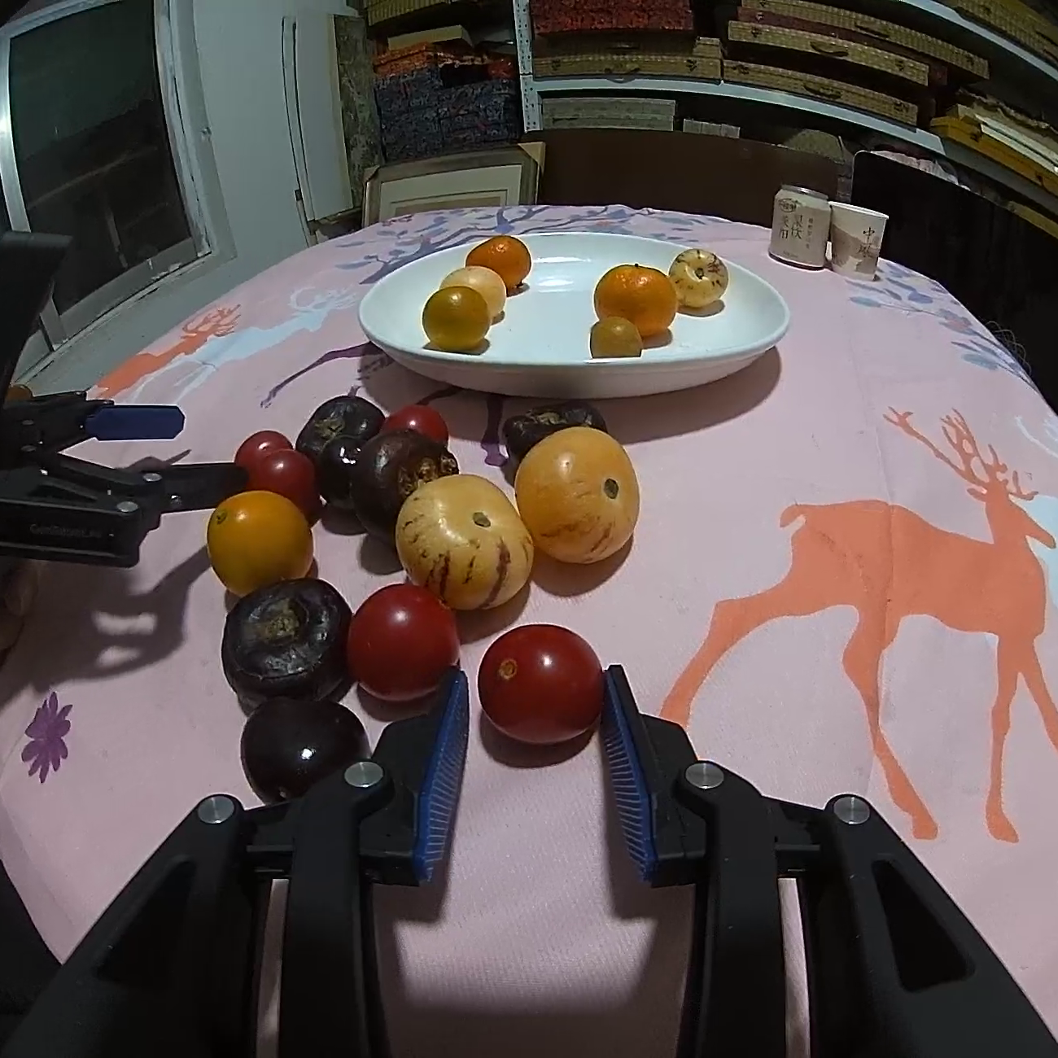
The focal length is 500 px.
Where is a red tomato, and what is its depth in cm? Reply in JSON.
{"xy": [541, 682], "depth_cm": 10.8}
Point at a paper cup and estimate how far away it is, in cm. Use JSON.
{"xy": [859, 241], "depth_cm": 37.5}
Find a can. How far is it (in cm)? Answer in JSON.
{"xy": [800, 226], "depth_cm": 39.0}
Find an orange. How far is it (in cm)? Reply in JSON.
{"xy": [260, 542], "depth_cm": 14.0}
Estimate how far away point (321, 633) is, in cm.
12.8
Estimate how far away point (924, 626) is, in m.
0.131
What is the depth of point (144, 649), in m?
0.145
